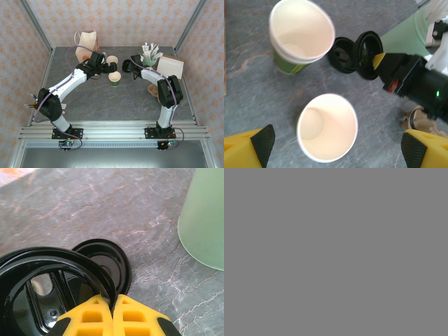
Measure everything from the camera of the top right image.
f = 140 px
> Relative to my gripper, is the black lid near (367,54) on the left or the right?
right
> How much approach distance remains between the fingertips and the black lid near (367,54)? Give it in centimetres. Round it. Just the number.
20
